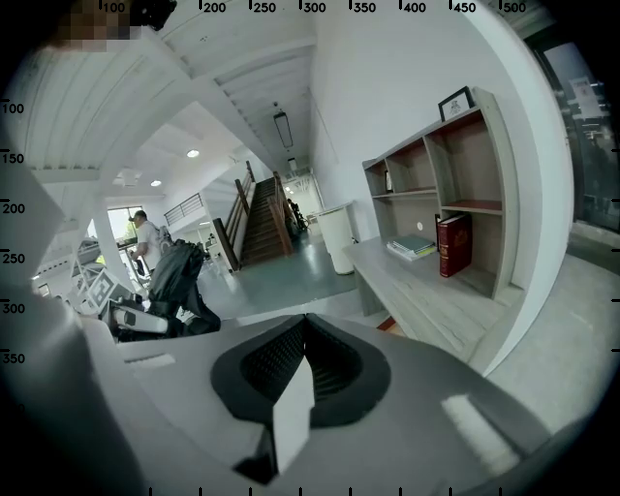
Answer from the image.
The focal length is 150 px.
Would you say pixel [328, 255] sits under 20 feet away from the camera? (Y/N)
Y
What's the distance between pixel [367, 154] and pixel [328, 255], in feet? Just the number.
5.3
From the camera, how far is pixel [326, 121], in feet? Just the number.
5.2
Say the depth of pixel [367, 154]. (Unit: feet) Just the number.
3.5
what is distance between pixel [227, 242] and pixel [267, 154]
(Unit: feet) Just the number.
7.9
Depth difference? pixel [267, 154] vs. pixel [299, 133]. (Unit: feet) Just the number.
1.8
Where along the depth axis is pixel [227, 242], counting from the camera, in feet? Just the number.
10.1
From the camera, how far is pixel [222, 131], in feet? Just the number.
10.5
